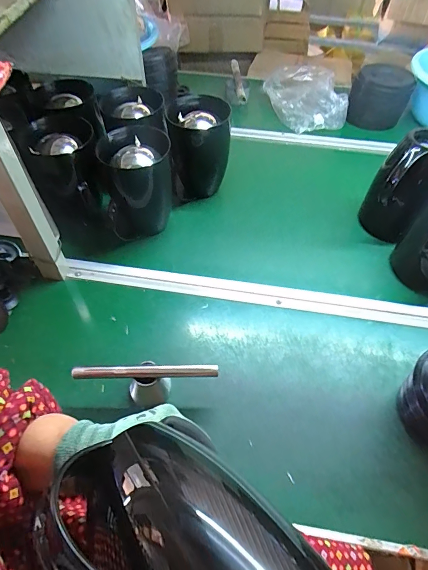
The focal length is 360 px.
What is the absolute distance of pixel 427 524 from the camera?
0.452 metres

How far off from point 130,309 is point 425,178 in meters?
0.595

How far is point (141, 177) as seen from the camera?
25.17 inches

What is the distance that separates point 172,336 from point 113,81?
0.737 metres

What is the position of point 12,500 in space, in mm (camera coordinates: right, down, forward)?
(-163, 174, 292)

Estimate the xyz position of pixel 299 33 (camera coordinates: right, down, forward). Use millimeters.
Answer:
(387, -1146, 1637)

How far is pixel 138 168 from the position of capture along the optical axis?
2.025 feet

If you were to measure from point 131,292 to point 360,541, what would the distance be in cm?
50.2

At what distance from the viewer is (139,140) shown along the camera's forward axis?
661mm

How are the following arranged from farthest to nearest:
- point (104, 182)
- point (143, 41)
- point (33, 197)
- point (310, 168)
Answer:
1. point (143, 41)
2. point (310, 168)
3. point (104, 182)
4. point (33, 197)

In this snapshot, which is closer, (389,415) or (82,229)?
(389,415)

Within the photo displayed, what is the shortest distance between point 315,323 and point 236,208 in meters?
0.302

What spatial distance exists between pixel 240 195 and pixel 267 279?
22.8 cm

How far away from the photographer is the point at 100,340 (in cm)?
61.1

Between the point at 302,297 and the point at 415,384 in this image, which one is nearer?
the point at 415,384

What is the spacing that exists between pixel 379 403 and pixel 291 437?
149 millimetres

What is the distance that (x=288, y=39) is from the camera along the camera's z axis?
1.644 m

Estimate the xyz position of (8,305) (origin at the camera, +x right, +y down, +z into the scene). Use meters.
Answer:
(-0.354, 0.035, 0.621)

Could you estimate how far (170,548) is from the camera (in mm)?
297

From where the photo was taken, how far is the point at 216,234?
73.2 cm

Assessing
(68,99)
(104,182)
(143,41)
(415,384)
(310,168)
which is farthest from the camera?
(143,41)

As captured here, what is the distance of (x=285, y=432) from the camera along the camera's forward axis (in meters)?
0.518

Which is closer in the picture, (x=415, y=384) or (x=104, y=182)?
(x=415, y=384)
